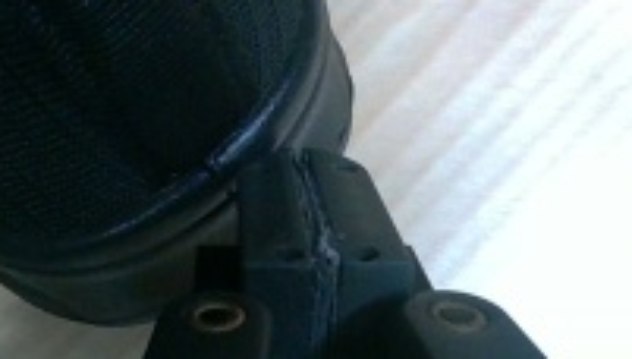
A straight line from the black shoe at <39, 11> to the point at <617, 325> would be 13.1 cm long.
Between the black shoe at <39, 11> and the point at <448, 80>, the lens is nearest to the black shoe at <39, 11>.
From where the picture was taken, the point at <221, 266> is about 8.8 cm away.
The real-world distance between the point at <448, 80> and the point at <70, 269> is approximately 9.6 cm.
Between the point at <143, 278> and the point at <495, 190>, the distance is 8.3 cm.
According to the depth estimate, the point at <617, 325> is 15.3 cm from the camera.
